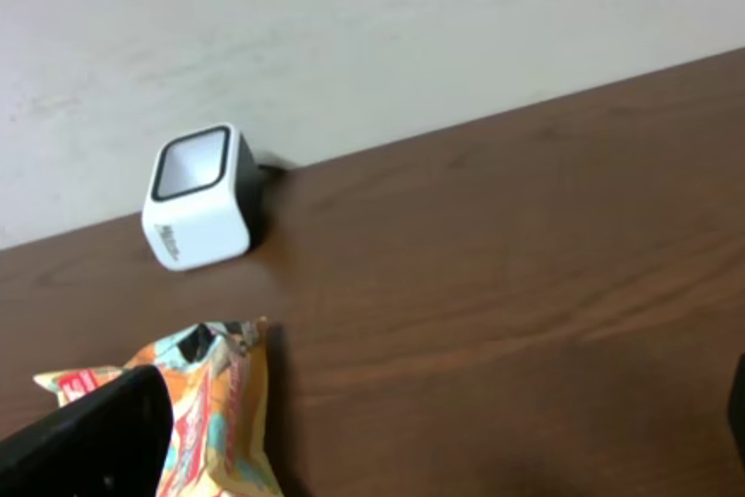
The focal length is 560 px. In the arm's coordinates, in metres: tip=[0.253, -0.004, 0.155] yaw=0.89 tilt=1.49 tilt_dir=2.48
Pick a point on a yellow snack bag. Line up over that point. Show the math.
Yellow snack bag: pixel (216, 485)
Where the gripper would land: below the picture
Error right in the picture ≈ -0.120 m
Error up in the picture ≈ 0.070 m
Picture right, in the arm's axes = (cos(yaw), sin(yaw)) = (cos(0.89), sin(0.89)) = (0.629, 0.777)
Picture up, in the arm's axes = (-sin(yaw), cos(yaw)) = (-0.777, 0.629)
Move = error right × picture right + error up × picture up = -0.120 × (0.629, 0.777) + 0.070 × (-0.777, 0.629) = (-0.130, -0.049) m
New position = tip + move = (0.253, -0.004) + (-0.130, -0.049) = (0.123, -0.053) m
Length of the move = √((-0.130)² + (-0.049)²) = 0.139 m
Already lined up (within 0.02 m)? 0.139 ≥ 0.02, so no
